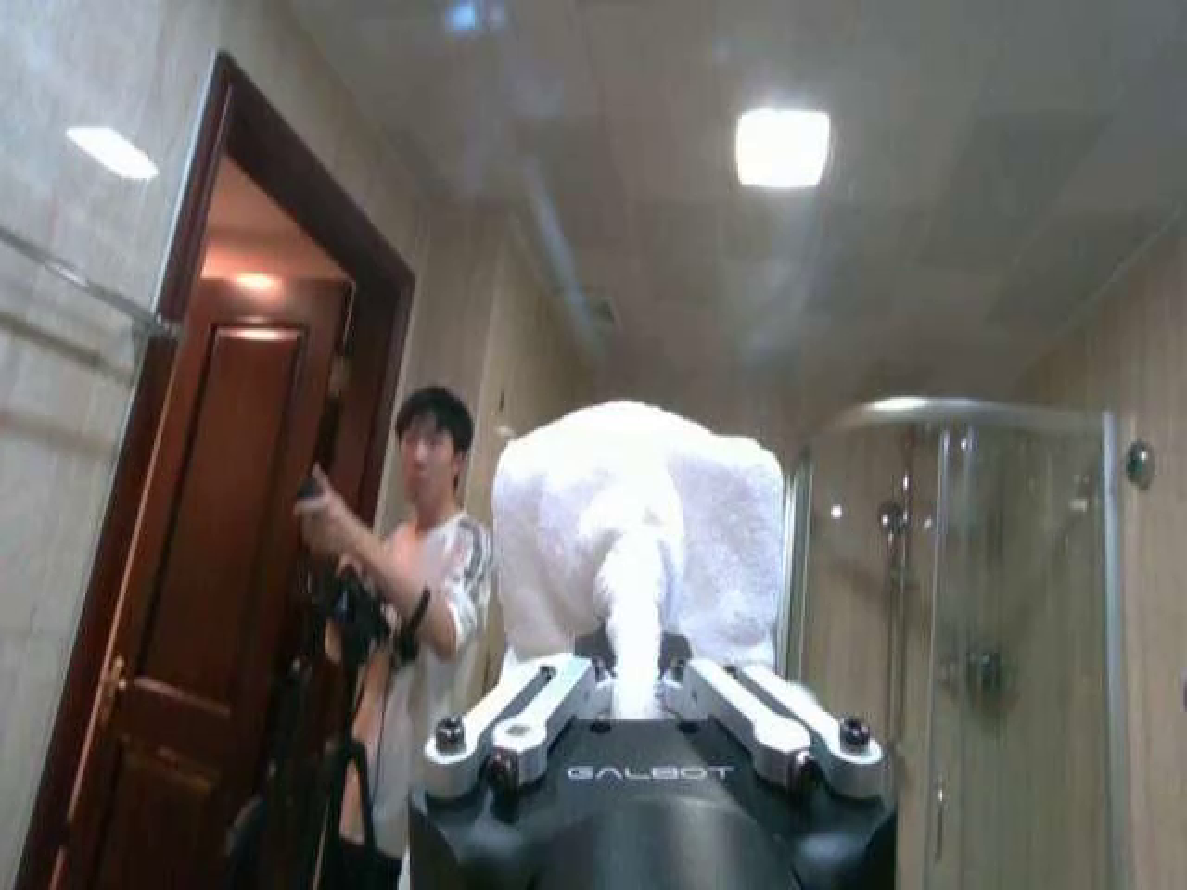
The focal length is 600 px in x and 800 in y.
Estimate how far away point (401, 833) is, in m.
1.343
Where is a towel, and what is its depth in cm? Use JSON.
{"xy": [640, 534], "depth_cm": 21.0}
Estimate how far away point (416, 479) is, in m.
1.484
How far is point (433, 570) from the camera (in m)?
1.458
